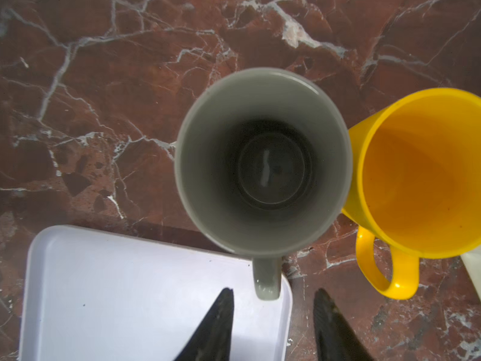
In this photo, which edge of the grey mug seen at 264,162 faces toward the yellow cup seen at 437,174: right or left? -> right
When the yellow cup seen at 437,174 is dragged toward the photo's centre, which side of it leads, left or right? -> left
